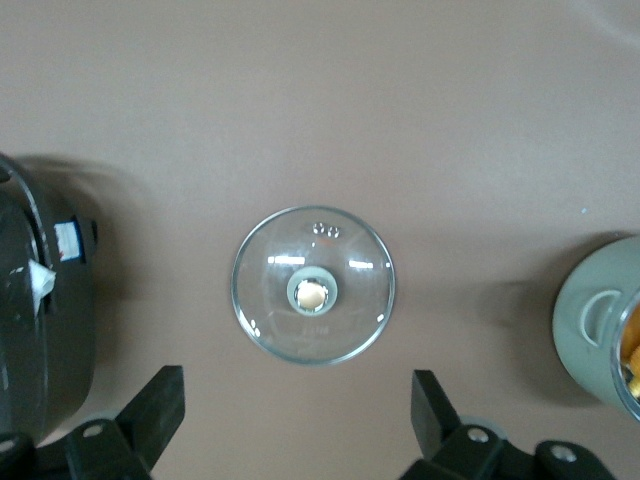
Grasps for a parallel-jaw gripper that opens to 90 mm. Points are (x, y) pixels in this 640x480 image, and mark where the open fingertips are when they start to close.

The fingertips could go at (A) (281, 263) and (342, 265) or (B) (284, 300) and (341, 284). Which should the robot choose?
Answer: B

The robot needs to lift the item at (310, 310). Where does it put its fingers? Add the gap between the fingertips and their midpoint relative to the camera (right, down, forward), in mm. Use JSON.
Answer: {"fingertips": [[281, 285], [343, 293]], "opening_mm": 88, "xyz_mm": [-15, 63, 545]}

